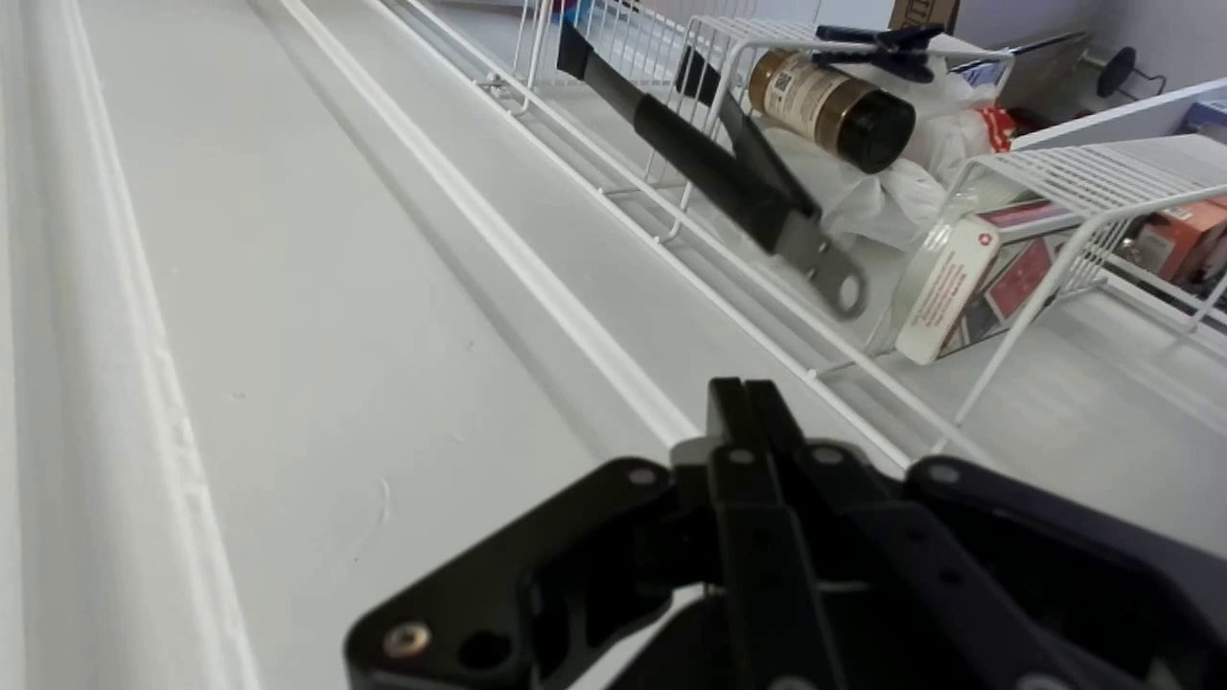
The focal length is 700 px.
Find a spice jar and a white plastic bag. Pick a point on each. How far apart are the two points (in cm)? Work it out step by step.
Spice jar: pixel (815, 101), depth ≈ 41.9 cm
White plastic bag: pixel (873, 182), depth ≈ 42.7 cm
Difference in the image plane ≈ 6.0 cm
Depth difference = 42.7 − 41.9 = 0.8 cm
Straight-line distance = √(difference in the image plane² + depth difference²) = √(6.0² + 0.8²) = 6.1 cm
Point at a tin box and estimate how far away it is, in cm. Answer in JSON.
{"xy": [960, 287], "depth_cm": 28.2}
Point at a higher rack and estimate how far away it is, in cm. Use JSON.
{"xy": [1101, 172], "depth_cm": 31.3}
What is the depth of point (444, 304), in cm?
34.7
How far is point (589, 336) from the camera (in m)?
0.345
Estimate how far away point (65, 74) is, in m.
0.469
